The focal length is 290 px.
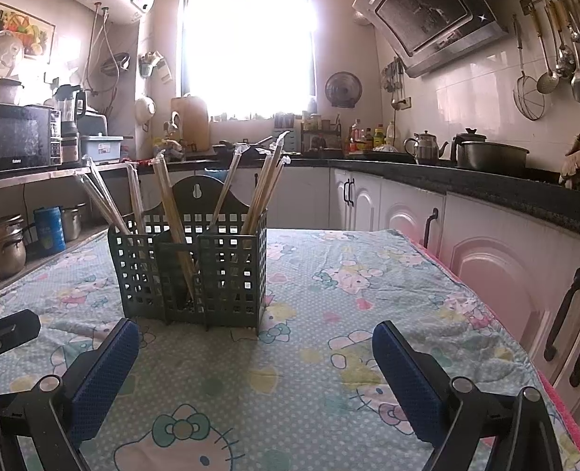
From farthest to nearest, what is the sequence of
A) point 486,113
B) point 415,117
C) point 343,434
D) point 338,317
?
point 415,117, point 486,113, point 338,317, point 343,434

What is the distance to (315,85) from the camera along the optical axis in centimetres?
207.8

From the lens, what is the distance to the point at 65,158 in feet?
3.250

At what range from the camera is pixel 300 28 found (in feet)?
6.643

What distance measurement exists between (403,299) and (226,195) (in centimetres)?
26.5

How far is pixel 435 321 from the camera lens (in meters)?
0.297

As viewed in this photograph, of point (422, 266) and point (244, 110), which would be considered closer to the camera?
point (422, 266)

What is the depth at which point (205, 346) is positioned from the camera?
0.265 metres

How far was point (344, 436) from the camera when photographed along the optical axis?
0.540 feet

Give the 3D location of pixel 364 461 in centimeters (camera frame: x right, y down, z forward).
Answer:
(5.4, 14.5, 14.1)

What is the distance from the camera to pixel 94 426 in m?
0.058

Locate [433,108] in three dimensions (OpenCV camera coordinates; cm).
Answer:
(83.2, -71.6, 138.6)

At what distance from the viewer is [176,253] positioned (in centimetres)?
28.3

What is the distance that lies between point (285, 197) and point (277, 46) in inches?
55.45

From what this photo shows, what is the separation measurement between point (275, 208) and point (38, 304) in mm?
1506

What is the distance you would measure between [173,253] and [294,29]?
2.504 meters

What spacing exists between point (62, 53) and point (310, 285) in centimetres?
200.3

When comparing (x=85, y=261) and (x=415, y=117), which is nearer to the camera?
(x=85, y=261)

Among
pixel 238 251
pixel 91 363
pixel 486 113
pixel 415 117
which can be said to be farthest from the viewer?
pixel 415 117

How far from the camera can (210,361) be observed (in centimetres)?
24.3

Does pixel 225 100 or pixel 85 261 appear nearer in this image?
pixel 85 261

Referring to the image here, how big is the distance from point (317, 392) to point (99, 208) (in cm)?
29.0

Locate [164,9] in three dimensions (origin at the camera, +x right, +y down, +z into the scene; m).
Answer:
(-1.028, -2.031, 1.785)
